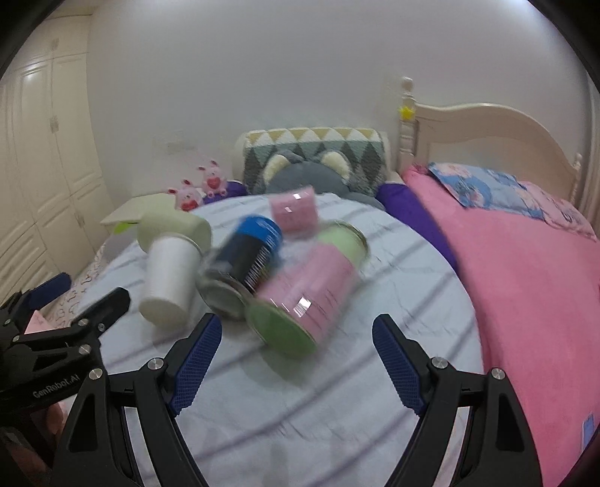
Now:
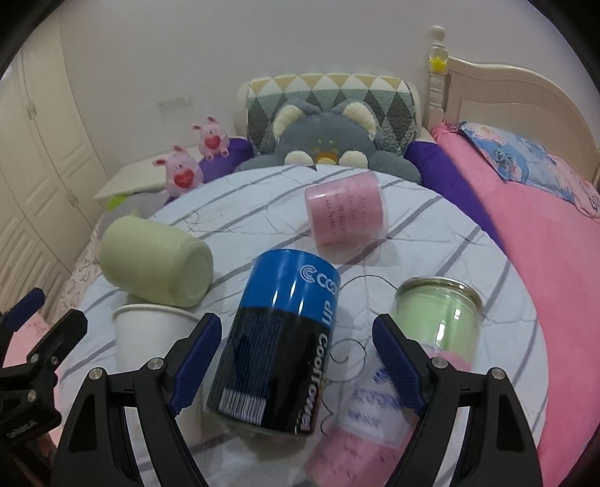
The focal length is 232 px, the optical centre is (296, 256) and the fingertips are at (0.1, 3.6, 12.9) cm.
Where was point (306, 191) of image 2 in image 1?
[271, 199]
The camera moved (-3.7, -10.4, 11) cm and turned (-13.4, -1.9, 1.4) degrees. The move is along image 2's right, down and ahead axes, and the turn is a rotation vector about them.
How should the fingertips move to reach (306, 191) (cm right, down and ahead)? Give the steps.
Same point in image 1: (271, 199)
Lens distortion: small
Corrected for the turn = (271, 199) rotated by (13.4, 1.9, -1.4) degrees = (275, 138)
Parallax in y = 138 − 191 = -53 px
Pixels from centre = 138 − 256 = -118 px
Depth = (focal length × move down − pixels from centre × move ahead) ÷ parallax = (232 × (-10.4) − (-118) × 11) ÷ (-53) = (-2412.8 − (-1298)) ÷ (-53) = -1114.8 ÷ (-53) = 21.0 cm
Right of the camera = (x − centre x) × depth ÷ focal length = (306 − 296) × 21.0 ÷ 232 = 0.9 cm
Down from the camera = (y − centre y) × depth ÷ focal length = (191 − 256) × 21.0 ÷ 232 = -5.9 cm
From the fingertips = (right, down, depth) − fingertips = (0.9, -5.9, 21.0) − (0.1, 3.6, 12.9) = (0.8, -9.5, 8.1) cm
Between the fingers? no
